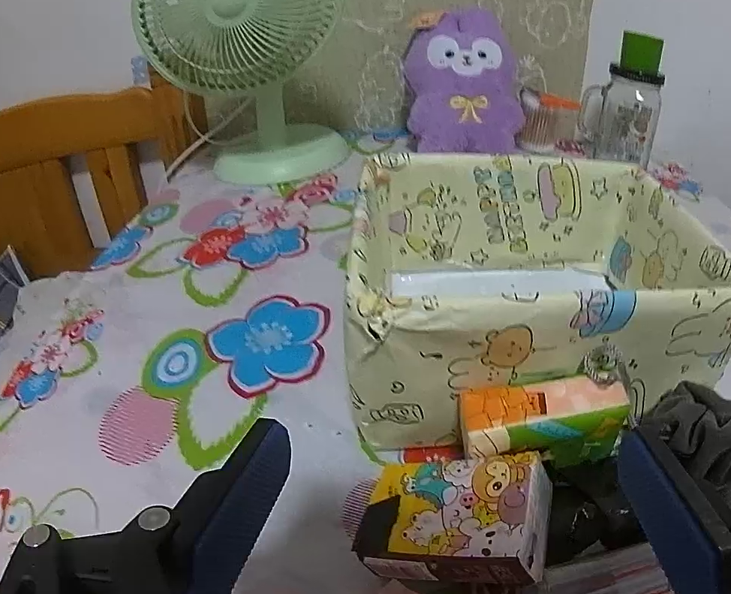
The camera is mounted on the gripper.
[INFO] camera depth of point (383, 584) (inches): 6.8
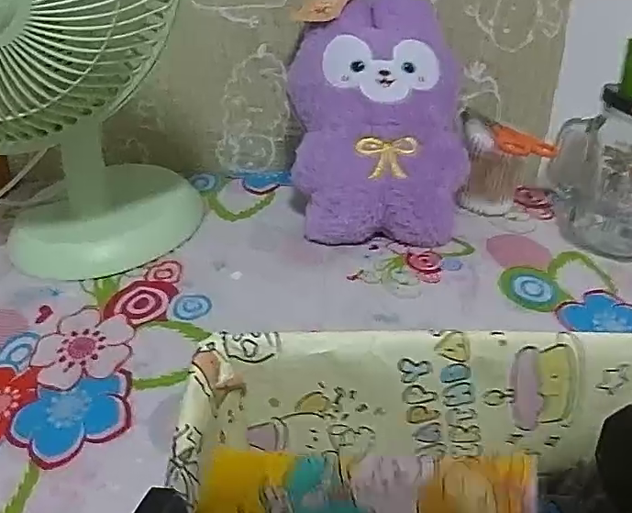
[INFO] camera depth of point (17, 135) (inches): 12.6
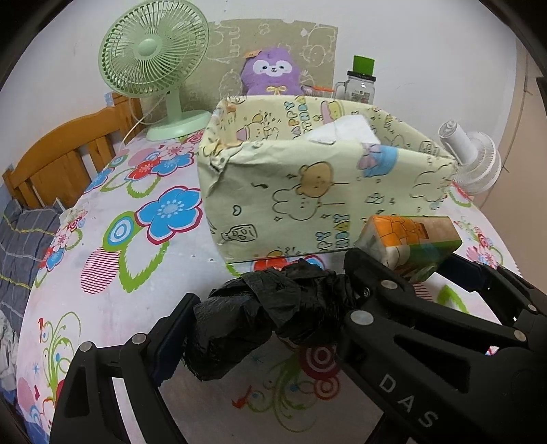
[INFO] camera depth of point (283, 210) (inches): 5.0
